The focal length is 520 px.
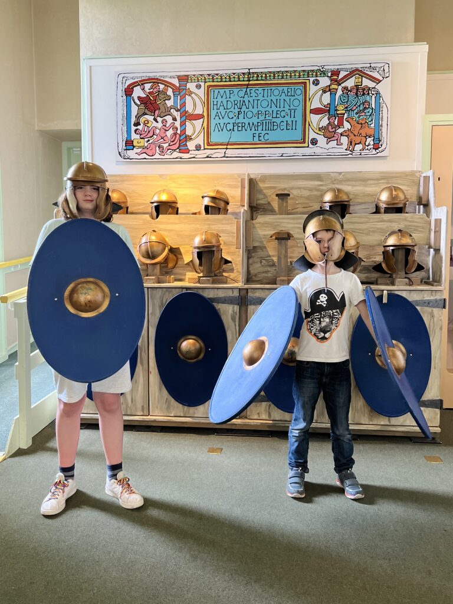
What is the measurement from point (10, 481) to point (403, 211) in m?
2.73

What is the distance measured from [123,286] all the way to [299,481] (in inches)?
47.1

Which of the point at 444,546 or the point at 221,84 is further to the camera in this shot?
the point at 221,84

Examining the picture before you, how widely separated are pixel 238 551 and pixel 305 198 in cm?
232

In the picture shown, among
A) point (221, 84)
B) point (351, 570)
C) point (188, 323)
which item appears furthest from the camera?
point (221, 84)

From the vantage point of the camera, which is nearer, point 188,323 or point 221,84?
point 188,323

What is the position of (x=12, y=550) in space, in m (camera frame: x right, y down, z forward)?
(-0.79, 0.92, 1.92)

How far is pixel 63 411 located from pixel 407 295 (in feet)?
6.49

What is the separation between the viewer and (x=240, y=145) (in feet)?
12.1

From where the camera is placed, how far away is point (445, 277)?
3.04 m

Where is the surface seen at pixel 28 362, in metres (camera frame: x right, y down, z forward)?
(-1.12, 0.34, 2.92)

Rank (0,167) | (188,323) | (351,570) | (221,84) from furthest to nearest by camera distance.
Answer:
(0,167)
(221,84)
(188,323)
(351,570)

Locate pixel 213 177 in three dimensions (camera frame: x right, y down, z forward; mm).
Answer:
(-92, -861, 3602)

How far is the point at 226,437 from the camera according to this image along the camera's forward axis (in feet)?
10.2

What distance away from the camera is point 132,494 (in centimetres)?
224

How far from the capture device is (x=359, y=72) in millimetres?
3543

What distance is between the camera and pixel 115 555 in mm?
1888

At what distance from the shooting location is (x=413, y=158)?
3.56 meters

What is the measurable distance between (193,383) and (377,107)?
2250 mm

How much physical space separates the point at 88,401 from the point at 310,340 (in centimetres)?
160

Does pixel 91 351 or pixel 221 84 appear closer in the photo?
pixel 91 351

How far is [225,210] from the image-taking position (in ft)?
11.2

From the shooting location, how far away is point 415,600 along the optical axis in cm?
166
